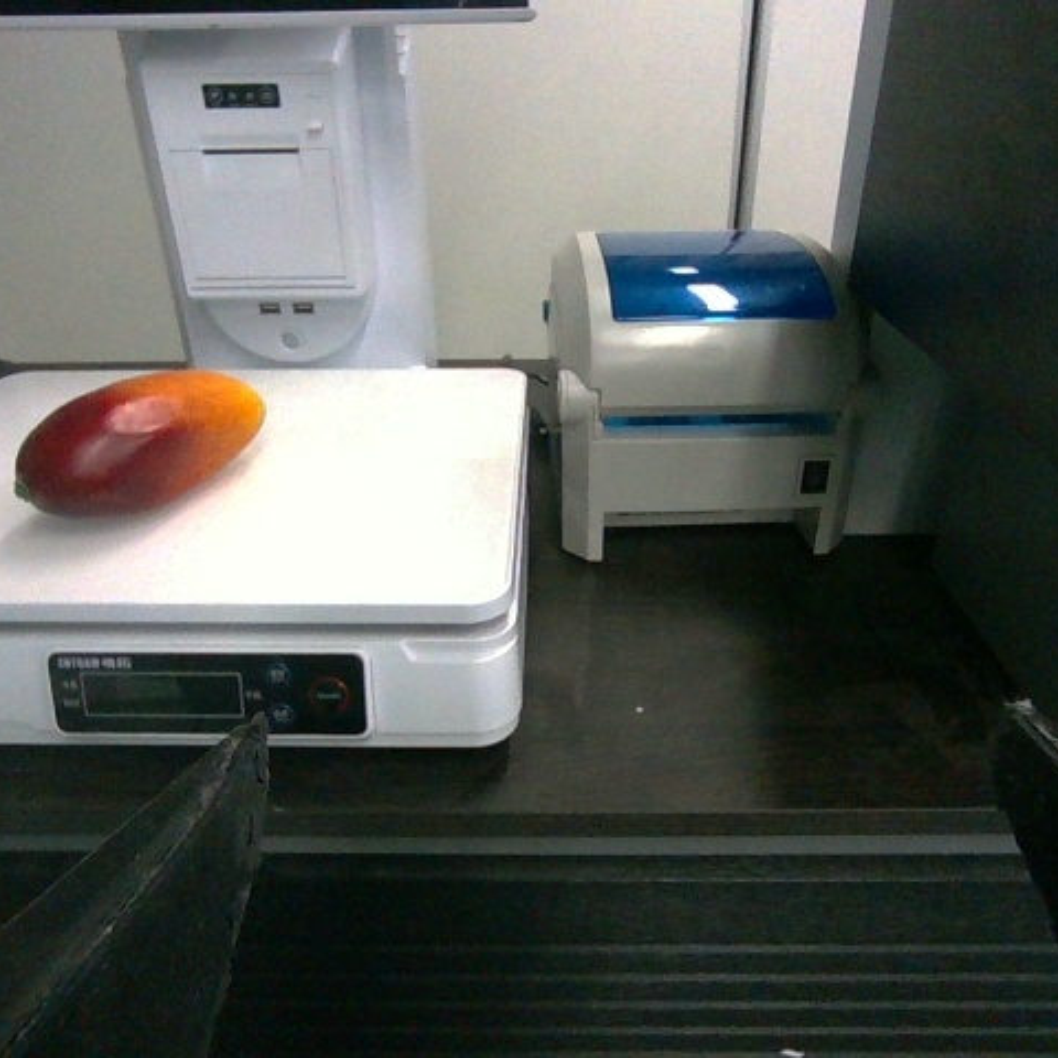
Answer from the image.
- camera range to the dark wall panel at pixel [1052, 331]: 296 mm.
- the mango at pixel [137, 437] longest visible dimension: 114 mm.
- lens-to-mango at pixel [137, 437] distance: 391 mm.
- the mango at pixel [137, 437] physical width: 60 mm.
